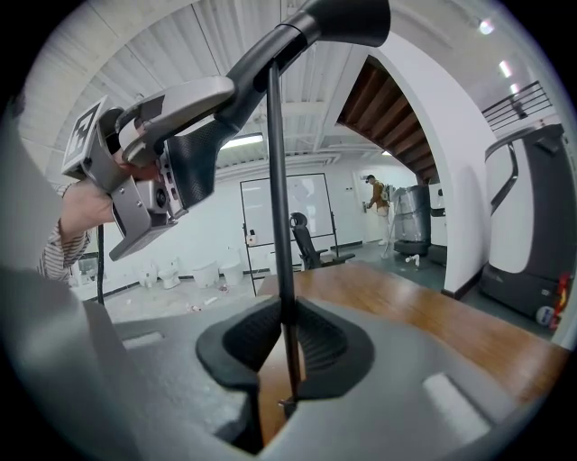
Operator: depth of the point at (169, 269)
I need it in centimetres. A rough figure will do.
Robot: approximately 268 cm
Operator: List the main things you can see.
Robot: Gripper jaws, black pole, wooden table, whiteboard, office chair, person, white bins, another handheld device
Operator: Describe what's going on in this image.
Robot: A gripper's black jaws are around a thin black pole over a wooden table, with a hand holding another device at left and a bright workshop-like room behind.
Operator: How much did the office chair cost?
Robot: Can't tell from a photo.
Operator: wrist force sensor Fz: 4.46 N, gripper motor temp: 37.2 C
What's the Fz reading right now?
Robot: The wrist force sensor reads 4.46 N on Fz.
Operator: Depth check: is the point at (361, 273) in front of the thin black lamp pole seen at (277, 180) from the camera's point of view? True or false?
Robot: false
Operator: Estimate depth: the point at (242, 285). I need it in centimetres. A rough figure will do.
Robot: approximately 247 cm
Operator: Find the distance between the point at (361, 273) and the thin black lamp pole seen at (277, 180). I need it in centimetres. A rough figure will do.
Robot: approximately 66 cm
